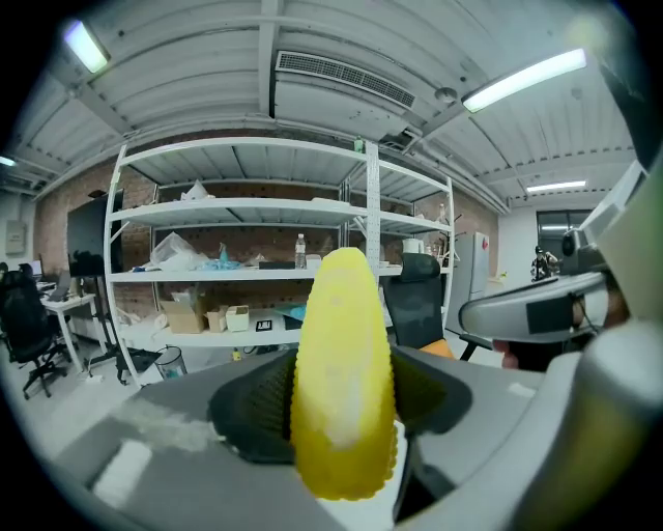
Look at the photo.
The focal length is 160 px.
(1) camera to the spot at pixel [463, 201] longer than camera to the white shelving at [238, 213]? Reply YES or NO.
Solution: YES
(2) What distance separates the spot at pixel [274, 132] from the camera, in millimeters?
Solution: Looks like 1266mm.
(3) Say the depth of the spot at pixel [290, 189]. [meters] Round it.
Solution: Roughly 1.38m from the viewpoint.
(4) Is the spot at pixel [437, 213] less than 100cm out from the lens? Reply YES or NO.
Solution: NO
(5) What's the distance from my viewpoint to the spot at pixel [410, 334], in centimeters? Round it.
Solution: The spot at pixel [410, 334] sits about 81cm away.
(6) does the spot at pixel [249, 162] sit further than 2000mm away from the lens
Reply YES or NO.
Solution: NO
